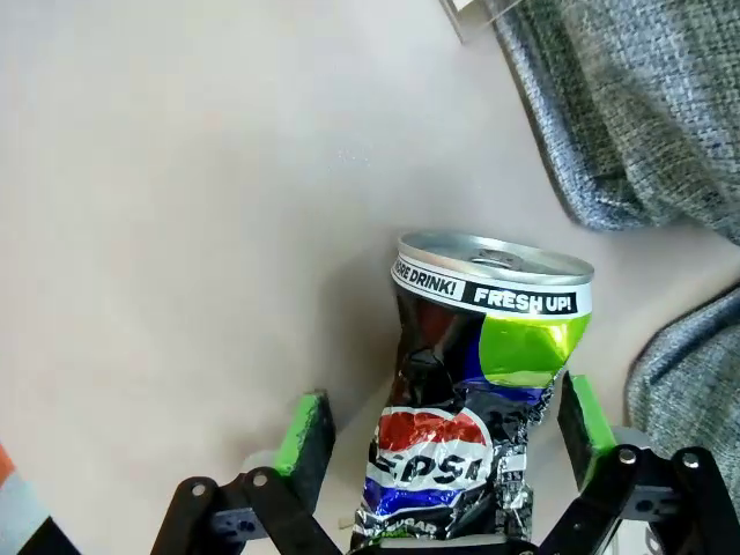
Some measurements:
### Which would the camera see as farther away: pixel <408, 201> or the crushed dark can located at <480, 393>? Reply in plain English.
The farther one is pixel <408, 201>.

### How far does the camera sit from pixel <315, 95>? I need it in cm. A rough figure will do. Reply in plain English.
Somewhere near 13 centimetres.

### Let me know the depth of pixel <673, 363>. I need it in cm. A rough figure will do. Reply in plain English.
The depth is 13 centimetres.

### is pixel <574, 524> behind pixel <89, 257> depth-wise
no

